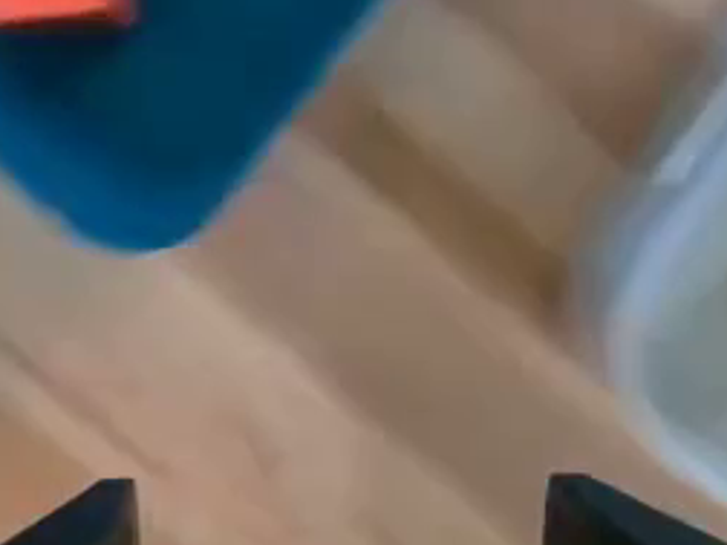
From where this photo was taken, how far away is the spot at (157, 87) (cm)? Around 23 centimeters
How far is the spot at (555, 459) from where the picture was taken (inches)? Around 10 inches
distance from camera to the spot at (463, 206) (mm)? Around 238 millimeters
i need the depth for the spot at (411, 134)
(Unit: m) Around 0.24 meters
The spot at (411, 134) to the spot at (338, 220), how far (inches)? Around 1 inch
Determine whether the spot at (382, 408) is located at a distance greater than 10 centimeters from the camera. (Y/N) Y
